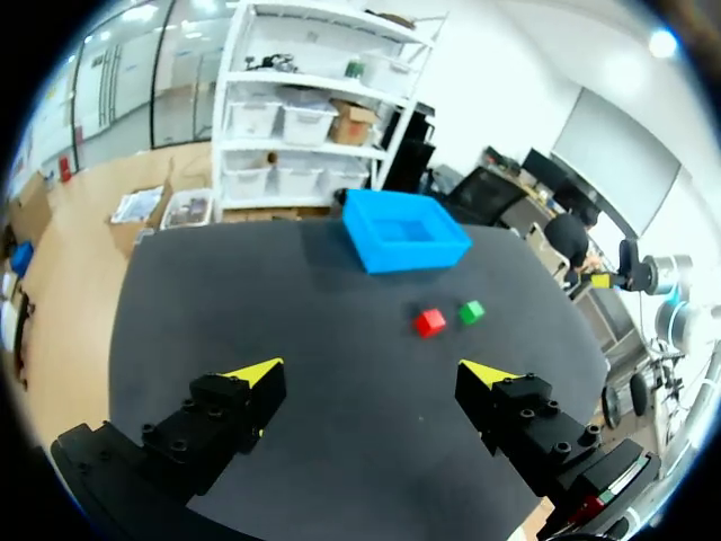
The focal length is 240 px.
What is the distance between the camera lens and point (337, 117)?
1237 mm

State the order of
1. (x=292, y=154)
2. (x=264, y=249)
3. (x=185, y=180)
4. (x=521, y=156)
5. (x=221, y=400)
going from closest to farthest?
1. (x=221, y=400)
2. (x=264, y=249)
3. (x=292, y=154)
4. (x=185, y=180)
5. (x=521, y=156)

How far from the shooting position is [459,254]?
469 mm

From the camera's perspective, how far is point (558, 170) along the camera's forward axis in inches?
80.03

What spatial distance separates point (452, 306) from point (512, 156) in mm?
2950

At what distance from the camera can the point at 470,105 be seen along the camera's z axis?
174.1cm

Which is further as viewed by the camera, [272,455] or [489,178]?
[489,178]

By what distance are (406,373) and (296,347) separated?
14.8 cm

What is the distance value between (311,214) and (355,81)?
3.223 feet

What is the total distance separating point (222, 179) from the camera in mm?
1203

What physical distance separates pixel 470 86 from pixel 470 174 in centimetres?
138.0

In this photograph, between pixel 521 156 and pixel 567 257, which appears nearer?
pixel 567 257

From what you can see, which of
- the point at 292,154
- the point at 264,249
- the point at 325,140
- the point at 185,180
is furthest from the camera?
the point at 185,180

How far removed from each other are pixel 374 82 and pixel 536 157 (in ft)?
7.98

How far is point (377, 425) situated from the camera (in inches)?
9.50

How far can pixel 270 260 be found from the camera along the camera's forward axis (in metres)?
0.35

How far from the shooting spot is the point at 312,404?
236 millimetres

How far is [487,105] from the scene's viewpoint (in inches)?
69.32

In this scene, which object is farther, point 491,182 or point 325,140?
point 325,140

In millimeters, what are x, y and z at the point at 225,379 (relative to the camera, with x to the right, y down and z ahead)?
(-56, 40, 74)

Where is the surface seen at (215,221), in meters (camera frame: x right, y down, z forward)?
(-1.038, -0.364, 1.320)

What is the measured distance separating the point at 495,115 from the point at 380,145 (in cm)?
145.5

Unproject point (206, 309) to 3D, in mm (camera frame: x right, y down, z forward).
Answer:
(-214, 44, 255)
